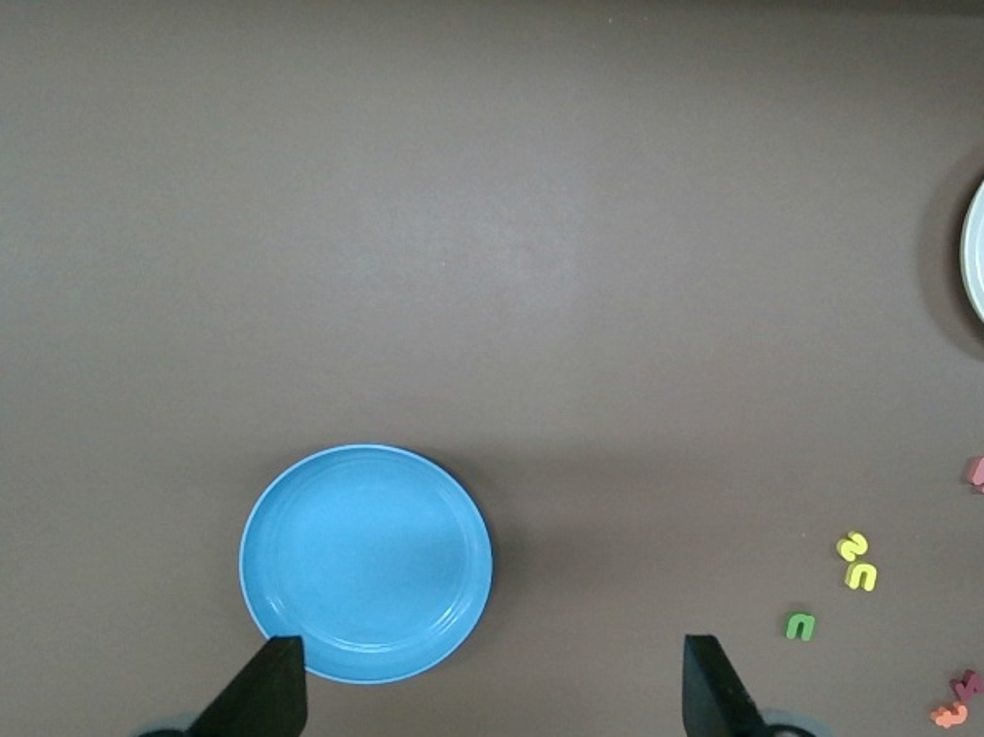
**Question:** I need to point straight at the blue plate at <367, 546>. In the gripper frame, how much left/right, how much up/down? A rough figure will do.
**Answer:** 13 cm to the left, 9 cm down

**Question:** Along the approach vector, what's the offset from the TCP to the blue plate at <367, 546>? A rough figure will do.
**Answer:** 36 cm

